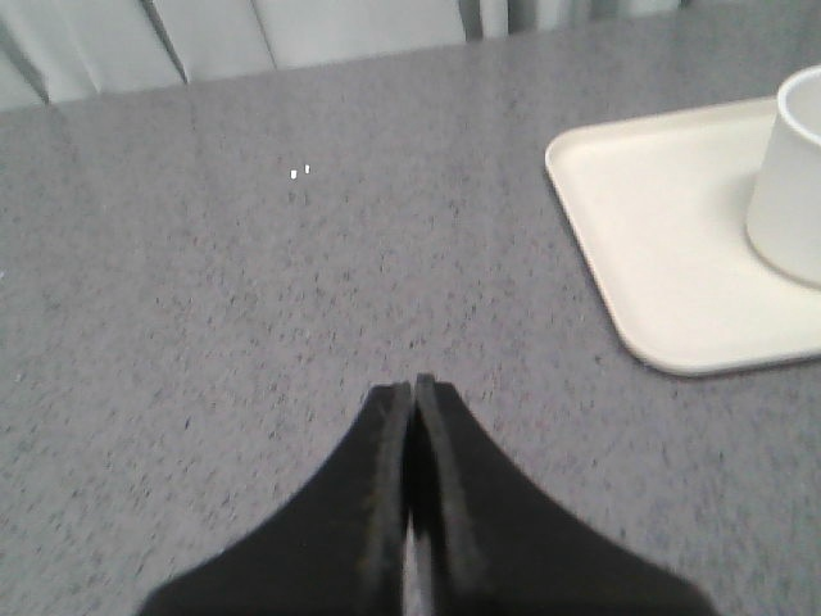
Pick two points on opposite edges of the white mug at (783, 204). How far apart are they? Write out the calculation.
Real size ≈ 10.2 cm
Endpoints: (783, 84), (783, 271)
Size in pixels = 271 − 84 = 187 px
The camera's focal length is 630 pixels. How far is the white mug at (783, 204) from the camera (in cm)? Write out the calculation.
Depth = focal length × real size / size in pixels = 630 × 10.2 / 187 = 34.4 cm
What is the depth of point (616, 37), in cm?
60.0
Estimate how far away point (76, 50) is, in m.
0.602
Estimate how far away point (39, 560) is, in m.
0.294
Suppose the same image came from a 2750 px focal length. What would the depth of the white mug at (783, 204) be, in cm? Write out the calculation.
Depth = focal length × real size / size in pixels = 2750 × 10.2 / 187 = 150.0 cm
